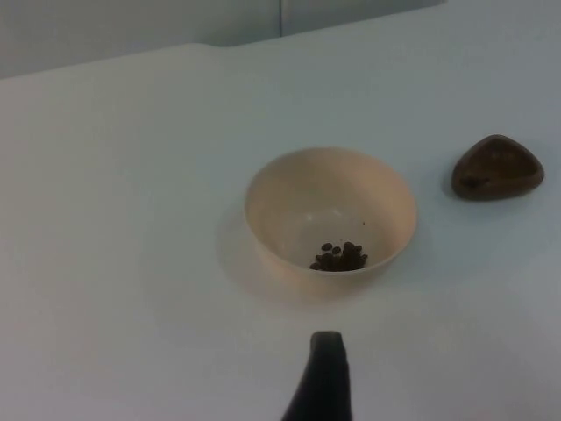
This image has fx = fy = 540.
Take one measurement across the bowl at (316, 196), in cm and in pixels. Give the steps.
Physical size ~ 14.3 cm
Edge pixels: (244, 212), (416, 212)
Apparent size = 416 - 244 = 172 px
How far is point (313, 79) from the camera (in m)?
0.689
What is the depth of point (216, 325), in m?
0.446
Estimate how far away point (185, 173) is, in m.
0.568
